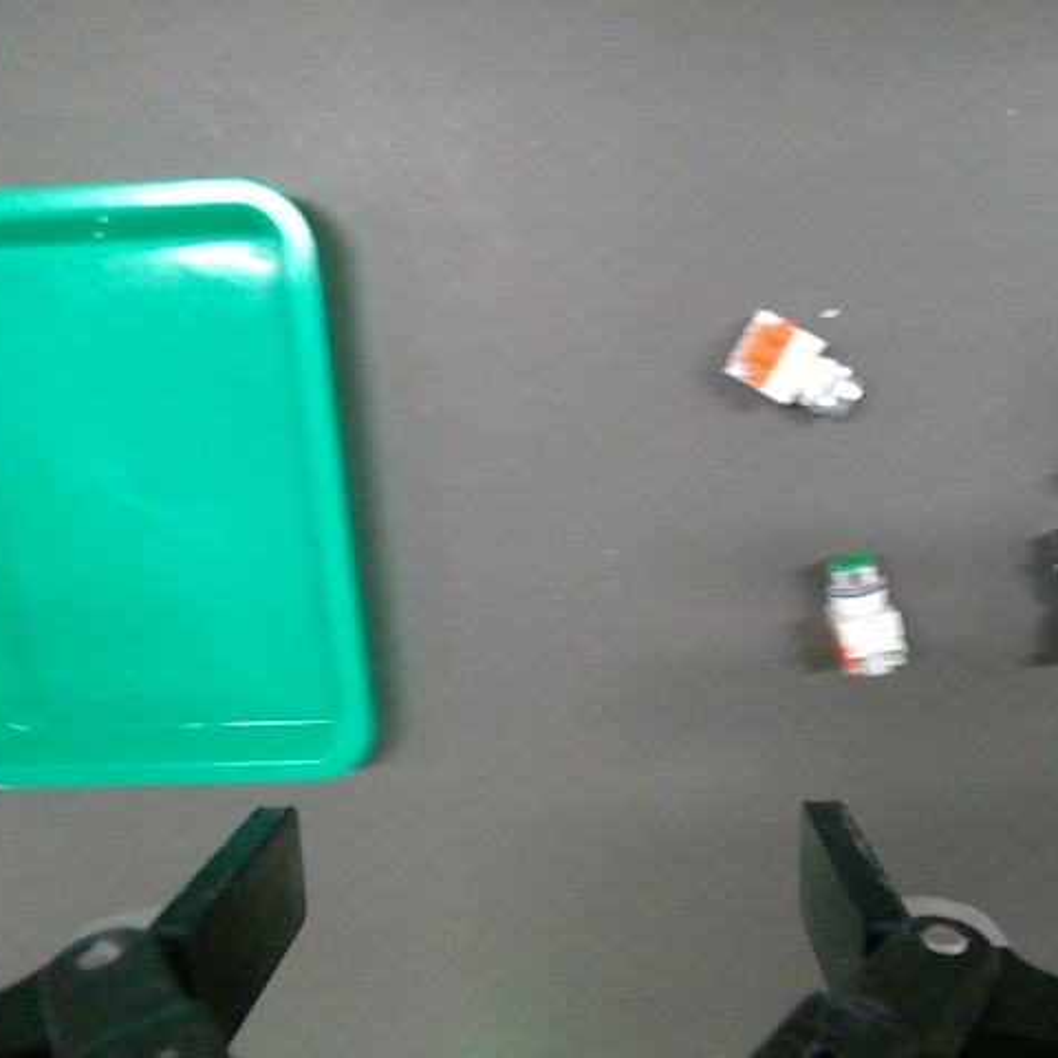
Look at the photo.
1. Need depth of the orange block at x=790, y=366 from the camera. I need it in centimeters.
43.5
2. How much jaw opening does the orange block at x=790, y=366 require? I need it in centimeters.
4.0
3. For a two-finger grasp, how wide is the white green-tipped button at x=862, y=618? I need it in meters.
0.037
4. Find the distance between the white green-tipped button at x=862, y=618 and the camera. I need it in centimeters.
46.1
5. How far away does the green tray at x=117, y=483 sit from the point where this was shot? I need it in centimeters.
48.8
